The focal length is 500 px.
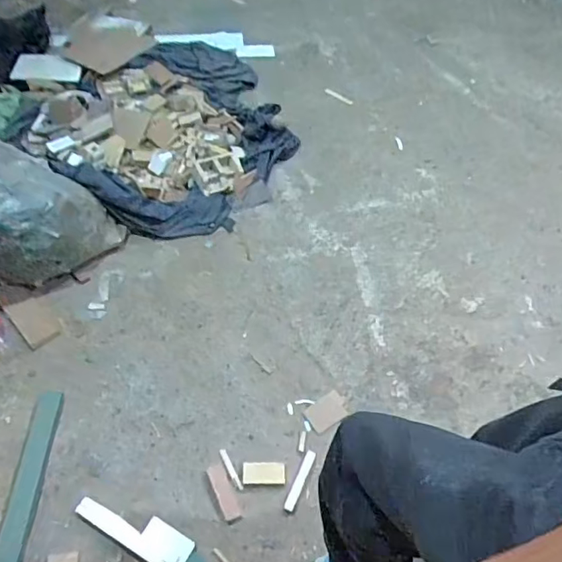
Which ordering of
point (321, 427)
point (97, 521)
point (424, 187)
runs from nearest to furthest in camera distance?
point (97, 521) → point (321, 427) → point (424, 187)

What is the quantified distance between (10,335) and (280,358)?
29.77 inches

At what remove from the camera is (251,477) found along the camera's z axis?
1.23 m

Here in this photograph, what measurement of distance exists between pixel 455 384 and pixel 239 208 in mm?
860

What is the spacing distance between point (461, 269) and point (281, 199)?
635mm

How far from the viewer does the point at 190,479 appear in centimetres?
121.4

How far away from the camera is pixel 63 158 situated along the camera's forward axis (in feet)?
5.38

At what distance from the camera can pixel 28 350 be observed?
1.39 metres

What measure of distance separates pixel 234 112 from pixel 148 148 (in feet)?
1.16

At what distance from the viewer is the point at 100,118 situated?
5.775ft

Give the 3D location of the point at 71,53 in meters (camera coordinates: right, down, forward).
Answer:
(-0.867, -0.944, 2.065)

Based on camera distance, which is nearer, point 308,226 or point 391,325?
point 391,325

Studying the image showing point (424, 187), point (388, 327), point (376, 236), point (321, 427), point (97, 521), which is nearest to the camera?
point (97, 521)

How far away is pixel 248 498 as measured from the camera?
1.20 m

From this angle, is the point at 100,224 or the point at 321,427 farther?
the point at 100,224

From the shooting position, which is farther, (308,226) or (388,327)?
(308,226)

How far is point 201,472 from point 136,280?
600 millimetres

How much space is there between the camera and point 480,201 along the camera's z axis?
6.028 ft

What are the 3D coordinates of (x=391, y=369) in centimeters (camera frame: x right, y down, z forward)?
(30.5, 24.5, 140.8)

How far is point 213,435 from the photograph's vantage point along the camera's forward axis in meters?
1.28

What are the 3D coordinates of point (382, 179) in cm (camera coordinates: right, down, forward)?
(36.6, -36.7, 182.1)

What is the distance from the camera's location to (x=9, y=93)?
1809 mm

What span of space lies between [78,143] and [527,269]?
1.56 metres
